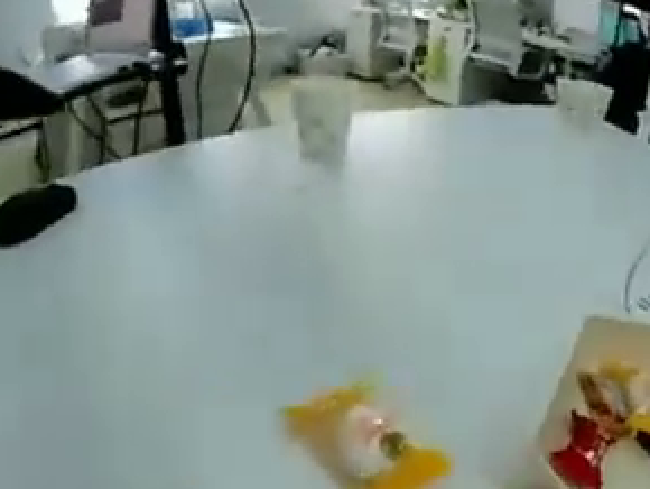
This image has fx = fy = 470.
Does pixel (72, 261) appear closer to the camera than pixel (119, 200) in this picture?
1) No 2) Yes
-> 2) Yes
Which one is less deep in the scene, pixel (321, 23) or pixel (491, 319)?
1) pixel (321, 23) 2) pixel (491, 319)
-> 2) pixel (491, 319)
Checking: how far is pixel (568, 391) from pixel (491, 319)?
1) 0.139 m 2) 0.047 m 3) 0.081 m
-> 3) 0.081 m
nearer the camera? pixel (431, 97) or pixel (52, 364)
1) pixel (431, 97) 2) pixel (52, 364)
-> 2) pixel (52, 364)
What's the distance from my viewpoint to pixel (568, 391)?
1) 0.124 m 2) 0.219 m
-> 2) 0.219 m
